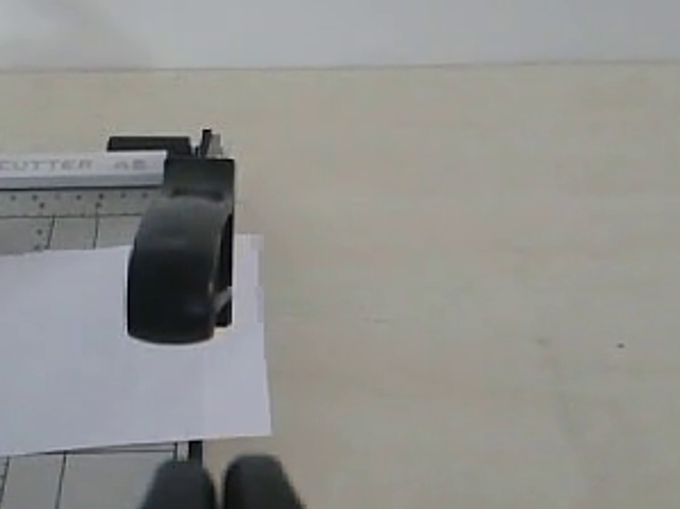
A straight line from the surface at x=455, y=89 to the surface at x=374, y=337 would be 0.21 m long.
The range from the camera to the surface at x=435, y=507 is 0.43 m.
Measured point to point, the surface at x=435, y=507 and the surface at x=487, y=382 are 0.07 m apart.
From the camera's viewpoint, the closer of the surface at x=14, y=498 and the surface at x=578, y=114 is the surface at x=14, y=498.
